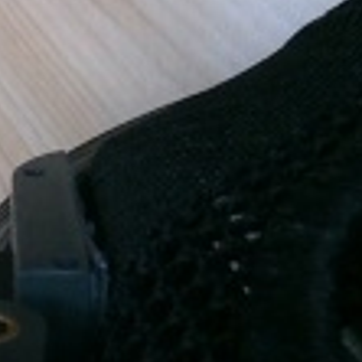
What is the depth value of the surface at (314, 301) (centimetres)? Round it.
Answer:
8
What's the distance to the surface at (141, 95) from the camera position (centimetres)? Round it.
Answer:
19
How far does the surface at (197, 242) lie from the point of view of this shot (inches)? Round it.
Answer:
3
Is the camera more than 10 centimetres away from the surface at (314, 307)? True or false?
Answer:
False.
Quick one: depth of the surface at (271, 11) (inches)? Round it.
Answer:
8
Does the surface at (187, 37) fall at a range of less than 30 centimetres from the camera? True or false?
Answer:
True.
